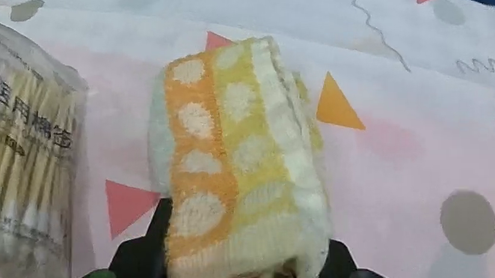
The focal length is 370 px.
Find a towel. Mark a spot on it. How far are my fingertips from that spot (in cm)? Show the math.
Where the fingertips would meet: at (234, 211), depth ≈ 12.9 cm
Towel: at (236, 141), depth ≈ 12.2 cm
Forward = object depth - fingertip depth = 12.2 - 12.9 = -0.7 cm
Right of the fingertips ≈ 0.0 cm
Down from the fingertips ≈ -2.6 cm
Straight-line distance = √(forward² + right² + down²) = √((-0.7)² + 0.0² + (-2.6)²) = 2.7 cm
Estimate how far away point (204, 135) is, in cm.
12.8
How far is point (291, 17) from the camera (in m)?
0.232
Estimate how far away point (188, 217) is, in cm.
10.2
